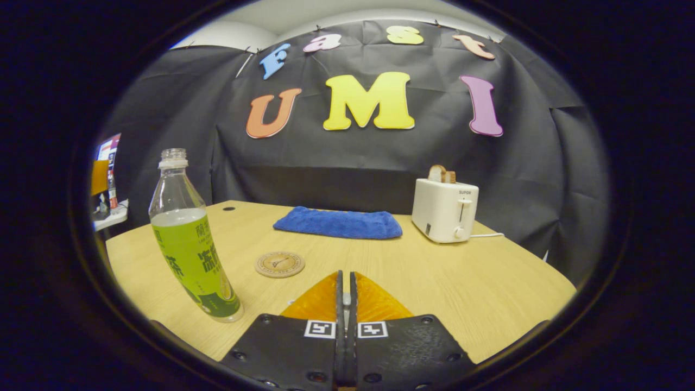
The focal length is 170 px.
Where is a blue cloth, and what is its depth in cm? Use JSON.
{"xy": [341, 224], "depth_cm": 47.8}
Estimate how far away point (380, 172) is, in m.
0.603
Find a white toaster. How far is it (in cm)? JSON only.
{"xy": [445, 202], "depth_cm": 36.2}
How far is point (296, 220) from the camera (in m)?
0.490
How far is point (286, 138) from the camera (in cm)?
68.0
